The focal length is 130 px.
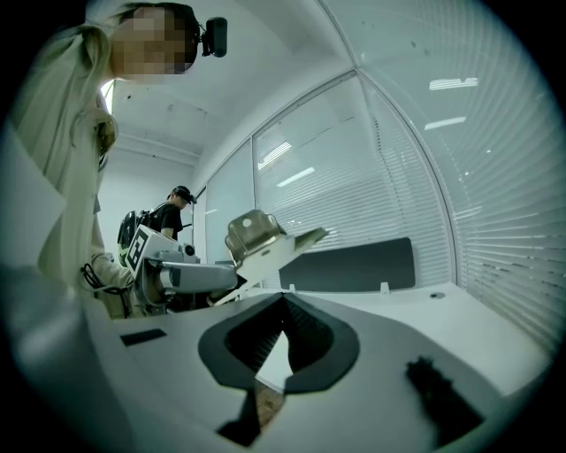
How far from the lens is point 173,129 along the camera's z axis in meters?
1.94

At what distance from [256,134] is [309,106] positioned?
0.67 metres

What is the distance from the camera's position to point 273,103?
1.24m

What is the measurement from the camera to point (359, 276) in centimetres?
61.4

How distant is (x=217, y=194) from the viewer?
172.0 centimetres

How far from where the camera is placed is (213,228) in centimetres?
169.7

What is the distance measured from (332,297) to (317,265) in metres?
0.20

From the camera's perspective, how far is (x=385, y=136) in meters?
0.62

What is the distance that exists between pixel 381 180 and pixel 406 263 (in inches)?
17.91

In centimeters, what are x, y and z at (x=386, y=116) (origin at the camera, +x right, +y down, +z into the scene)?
(68.4, -72.8, 61.2)

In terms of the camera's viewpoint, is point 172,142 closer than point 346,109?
No

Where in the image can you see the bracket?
(257, 239)

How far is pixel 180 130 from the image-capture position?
2.02 meters

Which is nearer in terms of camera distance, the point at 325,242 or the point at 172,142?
the point at 325,242

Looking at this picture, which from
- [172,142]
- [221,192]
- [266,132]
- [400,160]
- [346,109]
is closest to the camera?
[400,160]

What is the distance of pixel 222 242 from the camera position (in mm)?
1515

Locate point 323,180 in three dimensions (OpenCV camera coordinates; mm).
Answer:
(262, -299, 844)

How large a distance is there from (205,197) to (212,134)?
1465mm
